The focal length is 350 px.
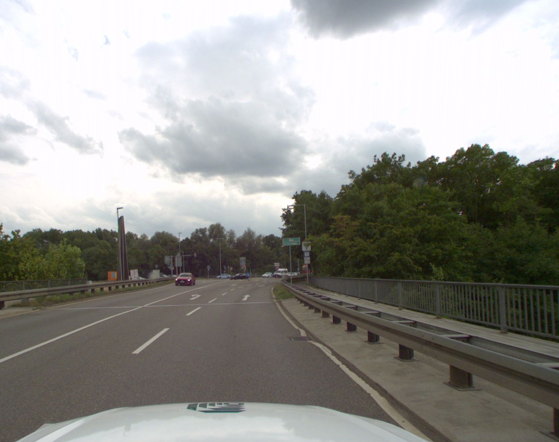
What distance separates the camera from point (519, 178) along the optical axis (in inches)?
1751

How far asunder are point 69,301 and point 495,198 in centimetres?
5266

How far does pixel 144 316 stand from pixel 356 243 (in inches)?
797

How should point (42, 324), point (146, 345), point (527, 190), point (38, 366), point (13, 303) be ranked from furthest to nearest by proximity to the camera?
point (527, 190) > point (13, 303) > point (42, 324) > point (146, 345) > point (38, 366)

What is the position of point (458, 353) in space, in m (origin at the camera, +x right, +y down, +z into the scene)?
(1.91, 1.45, 4.12)

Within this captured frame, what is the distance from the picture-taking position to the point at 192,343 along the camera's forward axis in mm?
6954

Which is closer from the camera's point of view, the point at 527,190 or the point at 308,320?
the point at 308,320

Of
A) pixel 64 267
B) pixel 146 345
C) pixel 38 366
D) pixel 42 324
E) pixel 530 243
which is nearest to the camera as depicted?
pixel 38 366

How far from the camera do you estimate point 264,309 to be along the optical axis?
1453cm

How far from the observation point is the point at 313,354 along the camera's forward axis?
21.1ft

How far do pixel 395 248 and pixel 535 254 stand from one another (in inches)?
479

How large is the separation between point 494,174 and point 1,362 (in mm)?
57614

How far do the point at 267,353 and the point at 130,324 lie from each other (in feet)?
16.1

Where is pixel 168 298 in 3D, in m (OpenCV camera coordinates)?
(-6.37, 4.33, 18.86)

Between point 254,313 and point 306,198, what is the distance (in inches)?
1236

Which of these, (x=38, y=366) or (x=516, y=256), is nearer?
(x=38, y=366)

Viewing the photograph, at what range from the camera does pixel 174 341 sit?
23.7ft

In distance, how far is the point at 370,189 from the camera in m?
36.7

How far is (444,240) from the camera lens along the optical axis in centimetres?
2897

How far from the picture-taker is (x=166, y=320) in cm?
1002

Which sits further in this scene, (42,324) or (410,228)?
(410,228)

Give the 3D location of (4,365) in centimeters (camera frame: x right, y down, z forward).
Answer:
(-435, 223, 461)

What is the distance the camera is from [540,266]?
30913 millimetres
